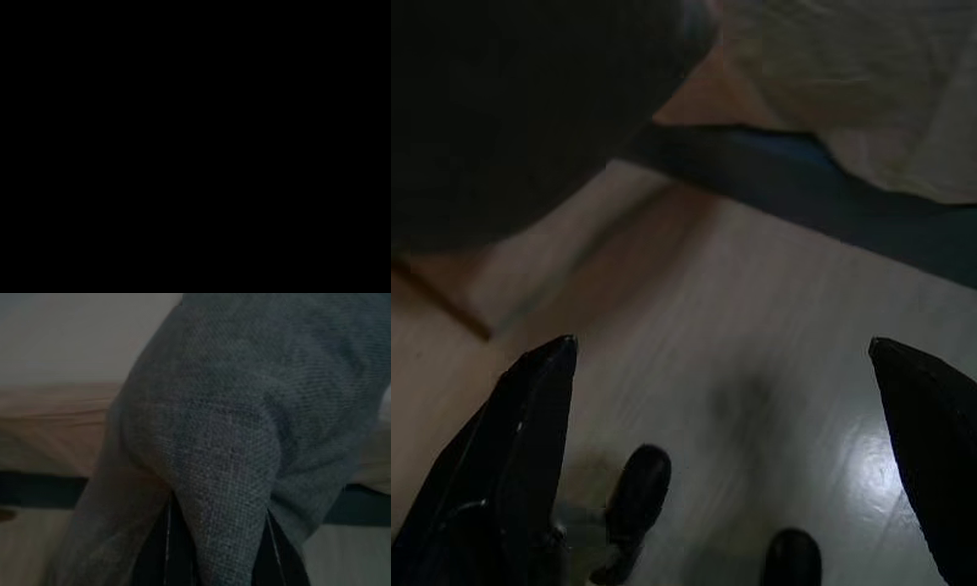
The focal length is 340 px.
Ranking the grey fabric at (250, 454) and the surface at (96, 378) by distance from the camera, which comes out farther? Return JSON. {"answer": "surface at (96, 378)"}
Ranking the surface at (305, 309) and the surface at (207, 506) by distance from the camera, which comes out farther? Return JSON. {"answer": "surface at (305, 309)"}
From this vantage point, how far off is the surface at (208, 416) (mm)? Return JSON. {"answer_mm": 81}
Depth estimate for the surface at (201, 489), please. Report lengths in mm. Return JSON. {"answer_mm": 73}
